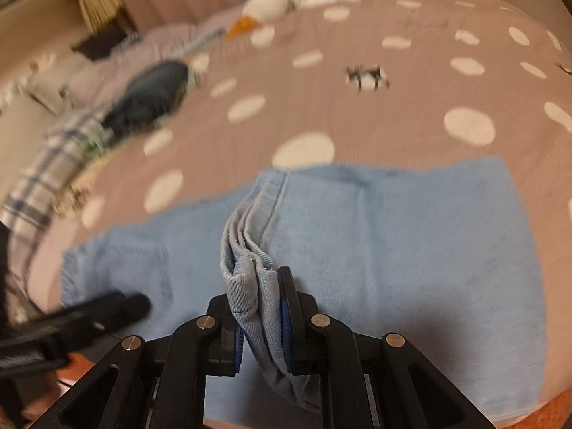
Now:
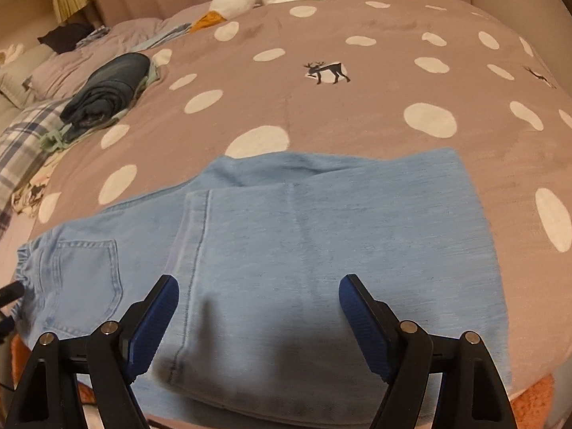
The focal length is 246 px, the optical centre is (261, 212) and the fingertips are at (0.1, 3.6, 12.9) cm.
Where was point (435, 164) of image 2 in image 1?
[478, 175]
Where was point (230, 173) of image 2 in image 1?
[284, 182]
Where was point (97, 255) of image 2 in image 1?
[148, 261]
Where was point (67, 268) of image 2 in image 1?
[116, 274]
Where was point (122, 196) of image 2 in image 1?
[171, 204]
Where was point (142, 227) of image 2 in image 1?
[195, 235]
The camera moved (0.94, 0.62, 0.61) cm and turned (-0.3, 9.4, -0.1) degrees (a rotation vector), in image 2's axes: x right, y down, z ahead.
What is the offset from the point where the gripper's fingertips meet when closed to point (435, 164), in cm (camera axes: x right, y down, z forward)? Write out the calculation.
Match in image 1: (478, 175)
Lens distortion: too large to triangulate
Estimated depth: about 14.8 cm
Right of the camera: about 13.0 cm
Down from the camera: about -3.6 cm
From the fingertips = (right, down, depth) - fingertips = (13.0, -3.6, 14.8) - (0.1, 3.6, 12.9) = (12.9, -7.2, 1.9) cm
Would the fingertips close on that exact spot? no
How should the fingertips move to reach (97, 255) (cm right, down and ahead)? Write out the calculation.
Match in image 1: (148, 261)
Lens distortion: too large to triangulate
Estimated depth: about 19.5 cm
Right of the camera: about -15.7 cm
Down from the camera: about 4.1 cm
From the fingertips = (right, down, depth) - fingertips = (-15.7, 4.1, 19.5) - (0.1, 3.6, 12.9) = (-15.8, 0.5, 6.6) cm
Would the fingertips close on that exact spot? no
